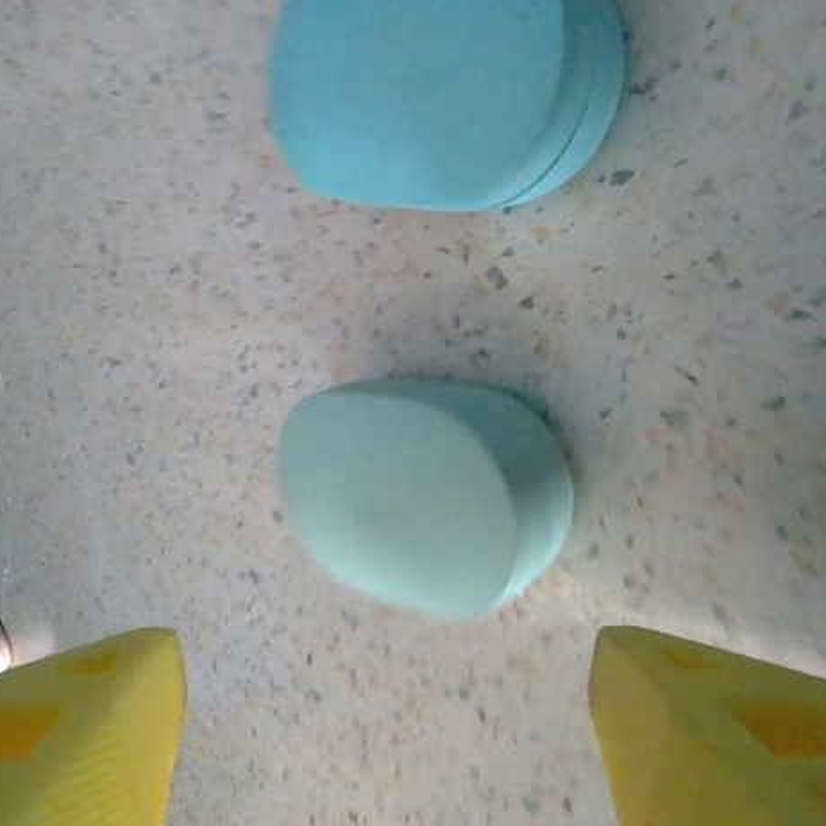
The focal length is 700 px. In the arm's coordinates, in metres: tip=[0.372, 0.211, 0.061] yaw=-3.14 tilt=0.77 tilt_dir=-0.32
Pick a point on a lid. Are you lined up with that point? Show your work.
Lid: pixel (419, 79)
Where the gripper would land, going straight down: (500, 590)
Error right in the picture: about -0.014 m
Error up in the picture: about 0.077 m
Picture right, in the arm's axes = (cos(yaw), sin(yaw)) = (cos(-3.14), sin(-3.14)) = (-1.000, -0.002)
Picture up, in the arm's axes = (-sin(yaw), cos(yaw)) = (0.002, -1.000)
Move = error right * picture right + error up * picture up = -0.014 * (-1.000, -0.002) + 0.077 * (0.002, -1.000) = (0.014, -0.077) m
Target = tip + move = (0.372, 0.211) + (0.014, -0.077) = (0.386, 0.134) m
Distance to move = sqrt(0.014^2 + (-0.077)^2) = 0.078 m
Lined up (within 0.02 m)? 0.078 >= 0.02, so no
